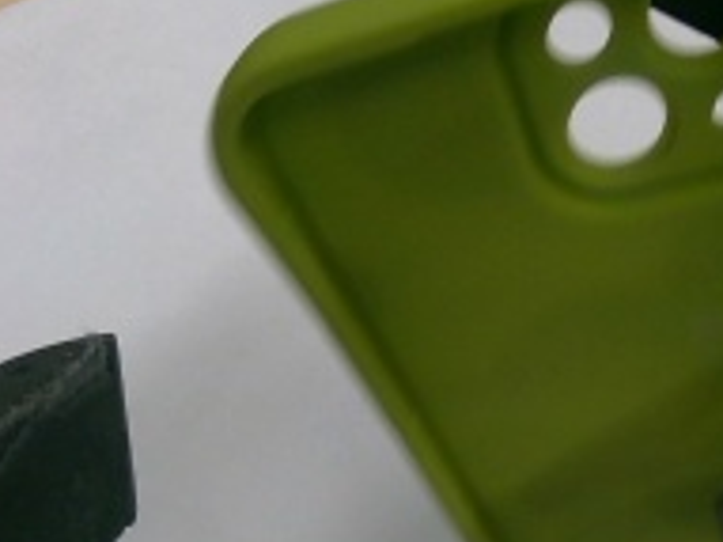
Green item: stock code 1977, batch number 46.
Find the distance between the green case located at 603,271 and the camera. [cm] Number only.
12.2
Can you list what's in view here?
There is a green phone case on a white surface, with a dark gripper-like piece at the lower left and a bit of something dark at the top right corner.
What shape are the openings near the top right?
They are round.
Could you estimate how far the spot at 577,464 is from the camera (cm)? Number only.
15.4
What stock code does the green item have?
Stock code 1977
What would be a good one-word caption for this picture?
Case
